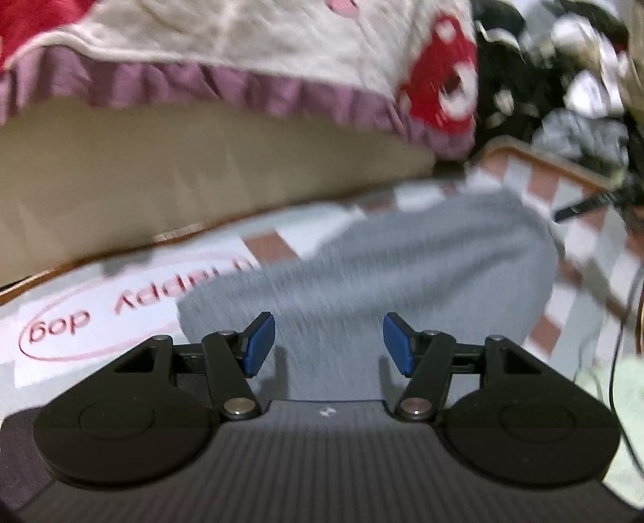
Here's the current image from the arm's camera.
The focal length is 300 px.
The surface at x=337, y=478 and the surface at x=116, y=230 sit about 34 cm from each other.
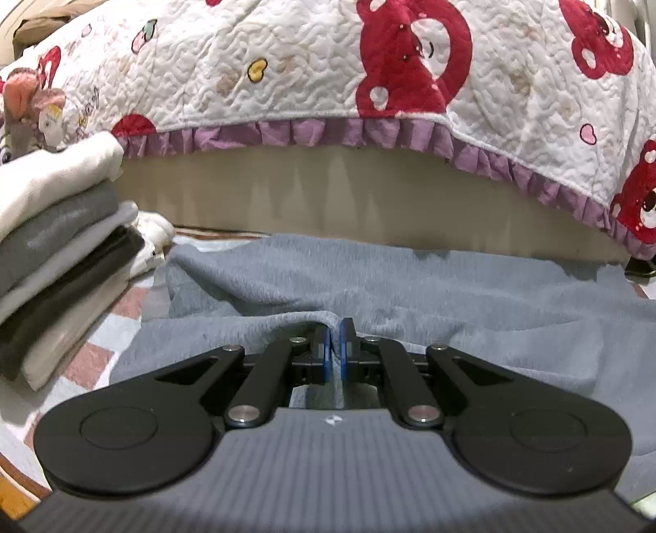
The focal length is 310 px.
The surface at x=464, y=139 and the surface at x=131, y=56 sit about 62 cm from each other.
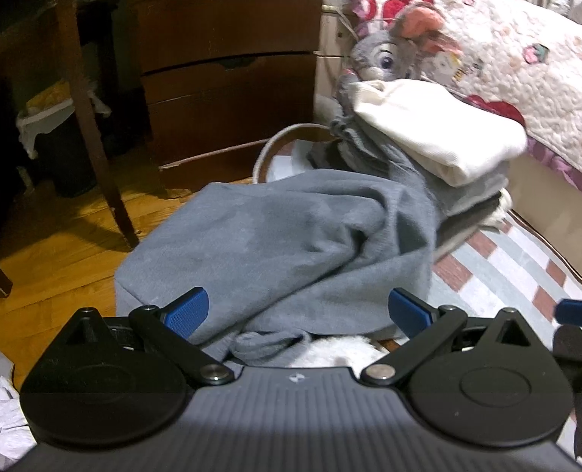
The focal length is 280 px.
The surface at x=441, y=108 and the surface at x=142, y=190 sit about 75 cm from each other.
